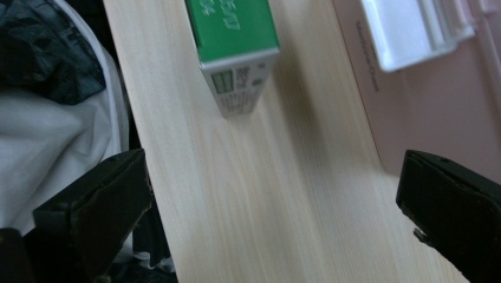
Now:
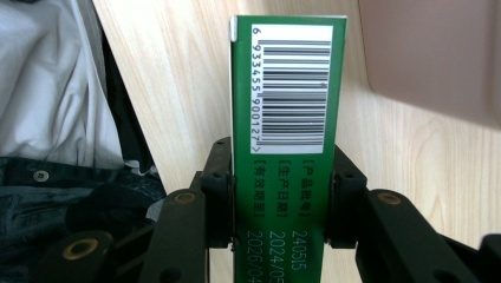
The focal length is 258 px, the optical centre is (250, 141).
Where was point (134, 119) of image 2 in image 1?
[151, 207]
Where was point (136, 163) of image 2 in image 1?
[147, 255]
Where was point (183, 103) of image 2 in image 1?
[205, 189]
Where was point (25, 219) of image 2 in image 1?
out of view
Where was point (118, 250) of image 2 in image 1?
on the gripper
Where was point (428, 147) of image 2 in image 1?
hidden
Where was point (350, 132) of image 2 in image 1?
[372, 214]
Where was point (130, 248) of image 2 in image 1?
on the gripper
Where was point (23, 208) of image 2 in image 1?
out of view
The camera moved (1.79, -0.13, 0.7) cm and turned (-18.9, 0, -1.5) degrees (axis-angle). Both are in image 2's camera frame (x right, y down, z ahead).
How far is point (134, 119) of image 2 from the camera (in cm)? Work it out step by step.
Match in image 1: (151, 207)
Lens distortion: small
Without the rotation = (151, 207) rotated by (18.9, 0, 1.5) degrees = (153, 118)
Disparity in x = 153 - 134 = 19 px
Pixels from centre = 153 - 250 = -97 px
Depth = (focal length · move right - pixels from centre · move ahead) / disparity = (258 · 1.79 - (-97) · 0.7) / 19 = (461.82 - (-67.9)) / 19 = 529.72 / 19 = 27.9 cm
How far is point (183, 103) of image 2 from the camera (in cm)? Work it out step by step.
Match in image 1: (205, 189)
Lens distortion: small
Without the rotation = (205, 189) rotated by (18.9, 0, 1.5) degrees = (205, 102)
Disparity in x = 205 - 183 = 22 px
Pixels from centre = 205 - 250 = -45 px
Depth = (focal length · move right - pixels from centre · move ahead) / disparity = (258 · 1.79 - (-45) · 0.7) / 22 = (461.82 - (-31.5)) / 22 = 493.32 / 22 = 22.4 cm
